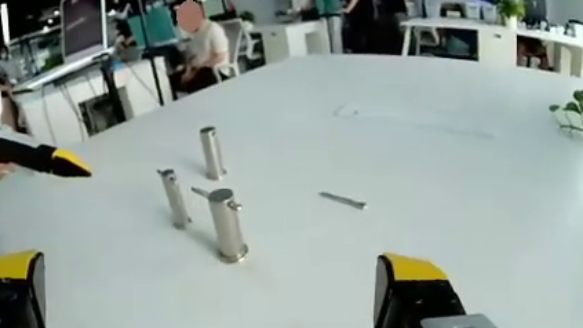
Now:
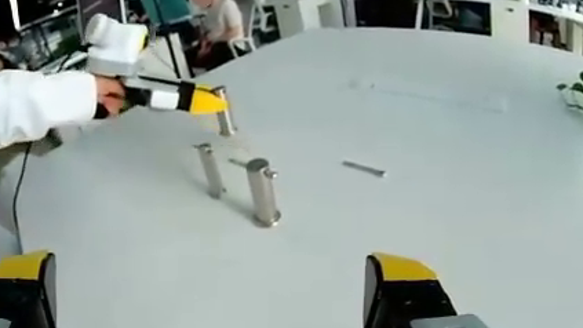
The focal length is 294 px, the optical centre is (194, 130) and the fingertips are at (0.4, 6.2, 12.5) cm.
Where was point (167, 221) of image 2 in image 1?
[126, 251]
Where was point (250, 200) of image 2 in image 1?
[213, 233]
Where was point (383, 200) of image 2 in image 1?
[363, 231]
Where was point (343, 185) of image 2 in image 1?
[320, 217]
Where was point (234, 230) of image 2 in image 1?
[199, 264]
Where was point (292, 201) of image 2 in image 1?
[262, 236]
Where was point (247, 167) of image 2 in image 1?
[209, 198]
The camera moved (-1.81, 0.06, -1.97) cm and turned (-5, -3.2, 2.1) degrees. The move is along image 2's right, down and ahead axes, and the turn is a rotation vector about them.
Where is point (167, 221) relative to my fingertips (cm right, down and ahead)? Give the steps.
In image 1: (126, 251)
Lens distortion: too large to triangulate
Depth ≈ 30.0 cm
Right of the camera ≈ -2.9 cm
Down from the camera ≈ 9.7 cm
Offset = (right, down, depth) - fingertips = (-2.9, 9.7, 30.0) - (0.4, 6.2, 12.5) = (-3.3, 3.5, 17.5) cm
If I closed now, would that point be between the fingertips? no
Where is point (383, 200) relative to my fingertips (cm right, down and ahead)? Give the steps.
In image 1: (363, 231)
Lens distortion: too large to triangulate
Depth ≈ 22.9 cm
Right of the camera ≈ 17.7 cm
Down from the camera ≈ 6.6 cm
Offset = (right, down, depth) - fingertips = (17.7, 6.6, 22.9) - (0.4, 6.2, 12.5) = (17.3, 0.4, 10.4) cm
If I closed now, would that point be between the fingertips? no
